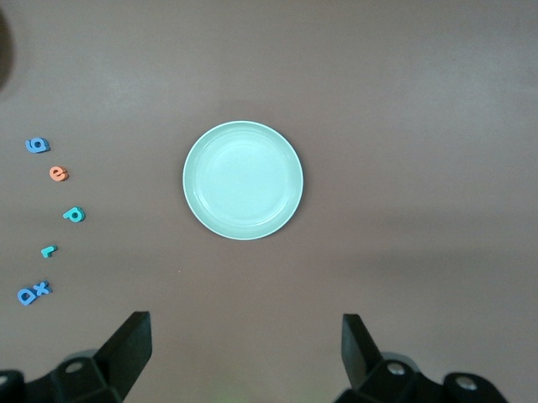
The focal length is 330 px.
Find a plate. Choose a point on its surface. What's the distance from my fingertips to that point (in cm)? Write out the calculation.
Where the fingertips would meet: at (249, 321), depth ~ 16.4 cm
Plate: at (241, 170), depth ~ 55.3 cm
Ahead = object depth - fingertip depth = 55.3 - 16.4 = 38.9 cm
Right of the fingertips ~ -3.9 cm
Down from the fingertips ~ -11.5 cm
Straight-line distance = sqrt(ahead**2 + right**2 + down**2) = sqrt(38.9**2 + (-3.9)**2 + (-11.5)**2) = 40.8 cm
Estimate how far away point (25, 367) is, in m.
0.65
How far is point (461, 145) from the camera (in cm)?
53.9
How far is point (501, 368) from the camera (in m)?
0.62
